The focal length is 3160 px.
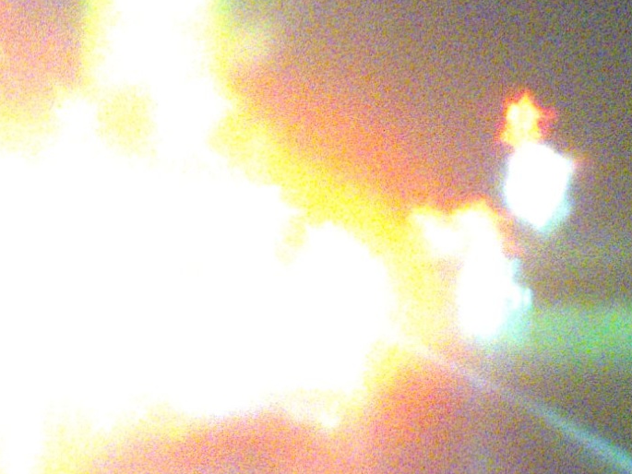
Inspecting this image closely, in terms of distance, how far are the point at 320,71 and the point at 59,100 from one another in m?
5.61

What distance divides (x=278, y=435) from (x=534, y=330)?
54.5 ft

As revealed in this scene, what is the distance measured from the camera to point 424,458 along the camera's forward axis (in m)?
16.7

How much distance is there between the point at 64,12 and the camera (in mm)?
67894

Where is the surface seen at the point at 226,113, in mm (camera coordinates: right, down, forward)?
(-1926, -2620, 68018)

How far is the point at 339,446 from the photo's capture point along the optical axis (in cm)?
1676

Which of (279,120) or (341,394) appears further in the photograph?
(279,120)

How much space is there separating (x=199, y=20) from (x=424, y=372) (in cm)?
5183

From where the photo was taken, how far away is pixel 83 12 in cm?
6768

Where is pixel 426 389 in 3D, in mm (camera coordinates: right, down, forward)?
(578, 792, 16543)

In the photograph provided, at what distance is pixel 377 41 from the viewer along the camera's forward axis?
68.0 m

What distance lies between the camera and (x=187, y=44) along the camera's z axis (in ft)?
223

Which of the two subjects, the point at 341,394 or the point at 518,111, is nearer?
the point at 341,394

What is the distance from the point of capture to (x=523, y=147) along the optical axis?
69.9 m

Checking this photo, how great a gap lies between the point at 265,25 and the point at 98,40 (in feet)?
11.8

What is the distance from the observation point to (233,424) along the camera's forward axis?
16.6 metres

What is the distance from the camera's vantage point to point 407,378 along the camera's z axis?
16634 millimetres

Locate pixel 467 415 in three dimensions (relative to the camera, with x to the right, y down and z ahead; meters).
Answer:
(0.79, 0.93, 16.58)

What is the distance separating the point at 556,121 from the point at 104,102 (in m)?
10.1

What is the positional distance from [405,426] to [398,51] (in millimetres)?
51727

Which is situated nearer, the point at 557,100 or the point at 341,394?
the point at 341,394
